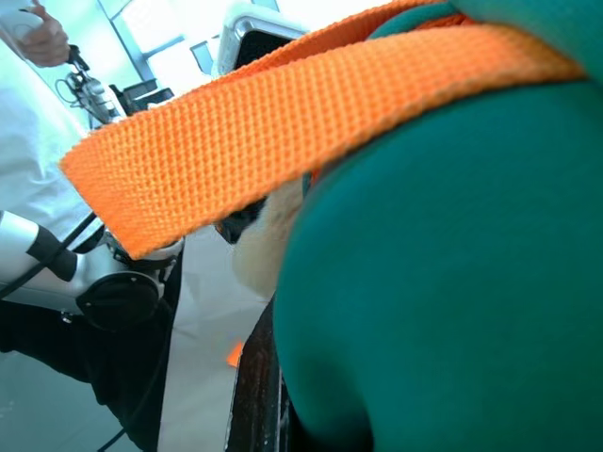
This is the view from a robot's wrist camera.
Prompt: For this image, determine the depth of the spot at pixel (297, 378). In mm, please. Leave out the unit.
Response: 59

Prompt: For this image, determine the depth of the spot at pixel (142, 266). In mm, please. Leave out the unit.
Response: 353

Prompt: For this image, determine the depth of the spot at pixel (574, 44). In mm, please. Leave out the unit.
Response: 41

Prompt: For this image, determine the depth of the spot at pixel (254, 438). In mm, please. Leave out the unit.
Response: 58

Prompt: For this image, determine the depth of the spot at pixel (132, 203). In mm, please. Leave out the unit.
Response: 59

Prompt: For this image, determine the depth of the spot at pixel (151, 305). In mm, please. Leave out the unit.
Response: 355

Prompt: distance from camera to the spot at pixel (61, 211)? In mm, please. Leave out the unit.
Response: 678

